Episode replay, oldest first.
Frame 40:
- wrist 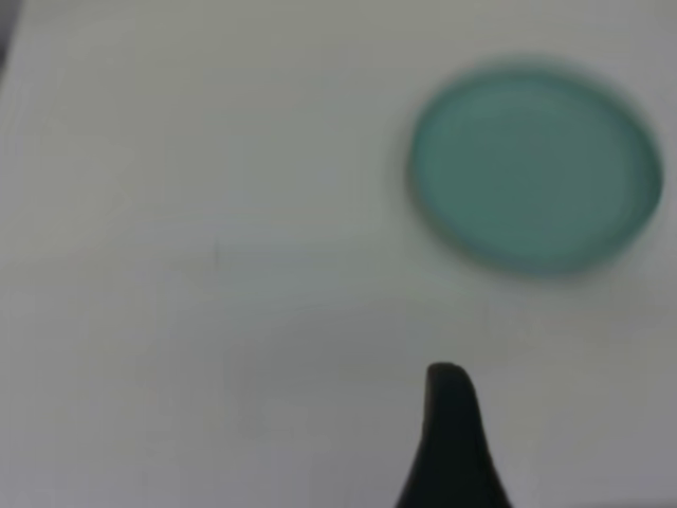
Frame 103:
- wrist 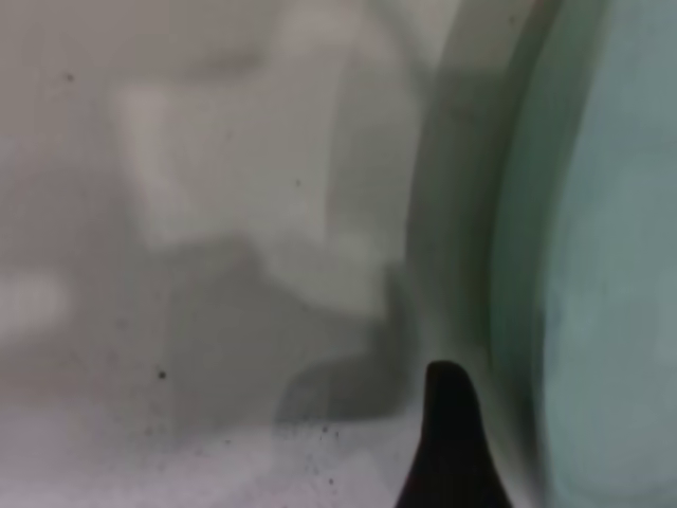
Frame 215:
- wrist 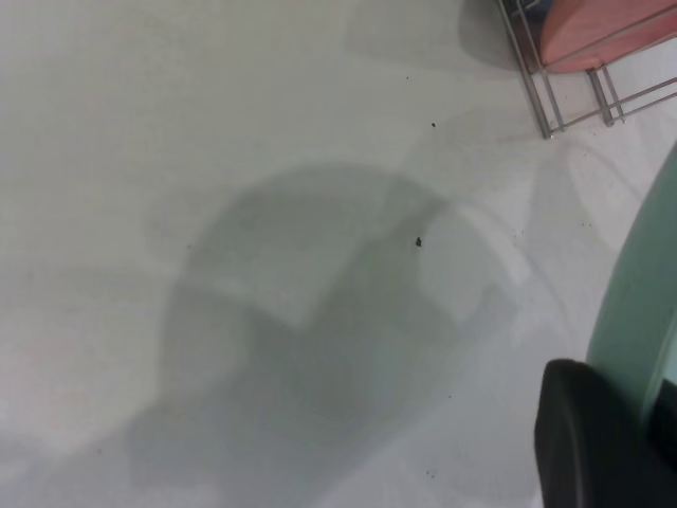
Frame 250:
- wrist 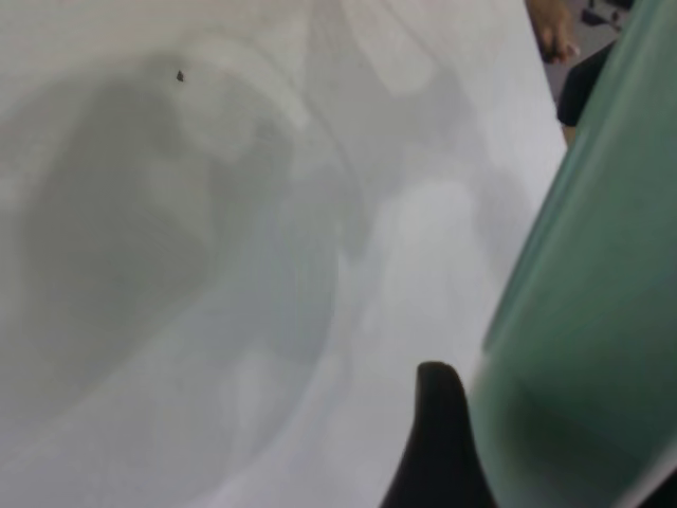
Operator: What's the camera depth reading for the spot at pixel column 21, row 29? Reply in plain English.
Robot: 218 mm or so.
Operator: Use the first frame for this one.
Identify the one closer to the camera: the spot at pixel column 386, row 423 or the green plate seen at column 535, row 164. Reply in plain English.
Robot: Closer: the spot at pixel column 386, row 423
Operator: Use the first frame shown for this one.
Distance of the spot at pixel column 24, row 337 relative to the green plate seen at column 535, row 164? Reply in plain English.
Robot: About 412 mm apart.
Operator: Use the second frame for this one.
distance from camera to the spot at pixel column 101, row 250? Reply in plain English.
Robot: It's about 94 mm away.
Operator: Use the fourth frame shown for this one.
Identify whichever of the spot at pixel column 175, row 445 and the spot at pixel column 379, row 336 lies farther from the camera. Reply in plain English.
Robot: The spot at pixel column 379, row 336, I'd say.
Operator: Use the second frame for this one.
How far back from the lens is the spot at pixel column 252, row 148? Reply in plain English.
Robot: About 103 mm.
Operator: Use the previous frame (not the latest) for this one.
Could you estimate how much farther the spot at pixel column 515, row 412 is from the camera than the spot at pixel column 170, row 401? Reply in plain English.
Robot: It's 108 mm farther away.
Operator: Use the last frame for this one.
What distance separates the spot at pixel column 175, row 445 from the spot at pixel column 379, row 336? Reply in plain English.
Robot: Looks like 143 mm.
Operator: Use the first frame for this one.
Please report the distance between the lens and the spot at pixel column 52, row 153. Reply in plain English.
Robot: I'd say 547 mm.
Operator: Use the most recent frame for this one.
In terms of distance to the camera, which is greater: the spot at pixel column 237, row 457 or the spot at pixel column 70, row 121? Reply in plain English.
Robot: I'd go with the spot at pixel column 237, row 457.
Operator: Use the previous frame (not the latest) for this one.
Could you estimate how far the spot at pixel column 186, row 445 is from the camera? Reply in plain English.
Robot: 204 mm.
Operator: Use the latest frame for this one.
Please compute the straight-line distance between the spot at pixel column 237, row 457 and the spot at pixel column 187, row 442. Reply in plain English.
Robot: Somewhere around 27 mm.
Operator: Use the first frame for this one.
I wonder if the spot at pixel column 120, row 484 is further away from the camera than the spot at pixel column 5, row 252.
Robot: no
